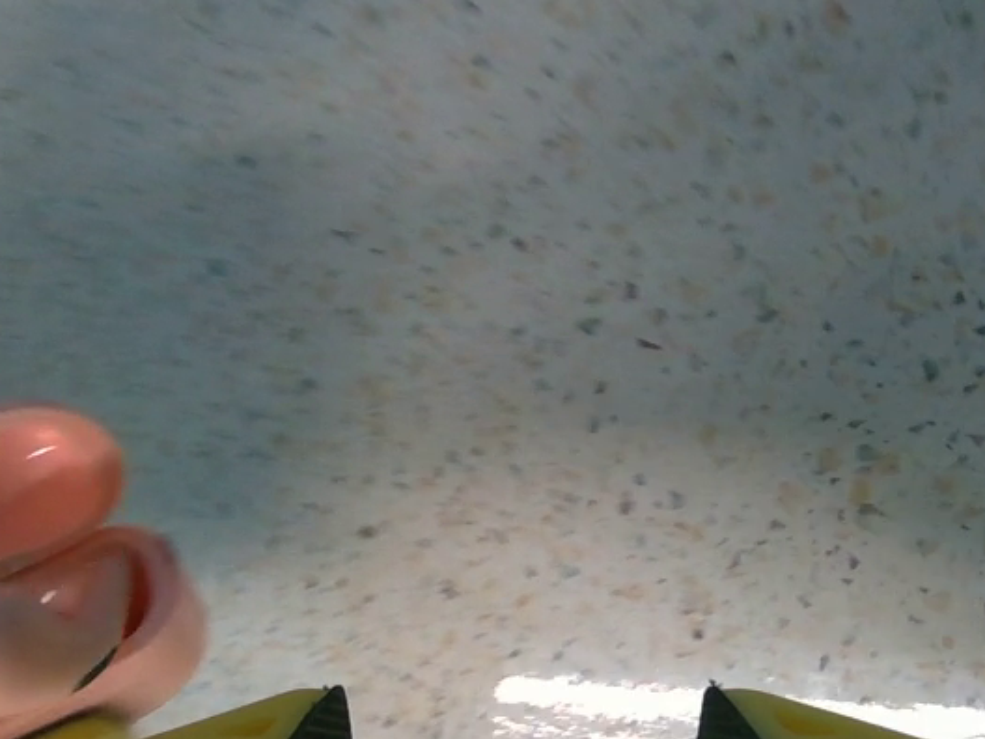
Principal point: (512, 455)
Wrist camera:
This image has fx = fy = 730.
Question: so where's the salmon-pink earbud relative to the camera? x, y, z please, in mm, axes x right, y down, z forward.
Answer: (-59, 23, 89)

